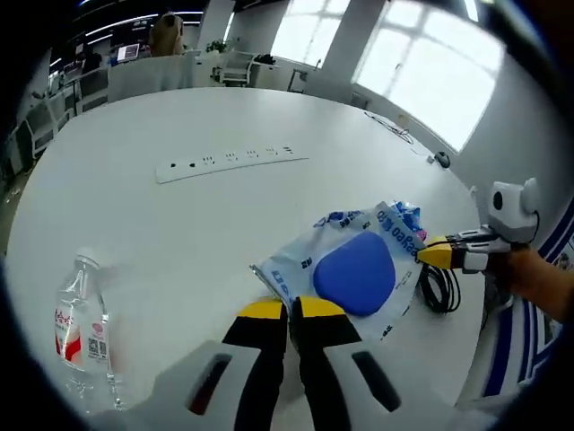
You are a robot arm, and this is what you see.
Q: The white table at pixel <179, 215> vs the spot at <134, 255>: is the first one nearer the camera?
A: No.
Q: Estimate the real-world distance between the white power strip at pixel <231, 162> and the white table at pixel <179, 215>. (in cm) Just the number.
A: 13.8
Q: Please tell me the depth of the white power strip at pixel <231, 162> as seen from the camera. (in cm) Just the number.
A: 30.0
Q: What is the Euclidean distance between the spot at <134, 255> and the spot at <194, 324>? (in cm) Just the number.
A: 9.9
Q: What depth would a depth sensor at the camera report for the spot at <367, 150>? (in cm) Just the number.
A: 55.0
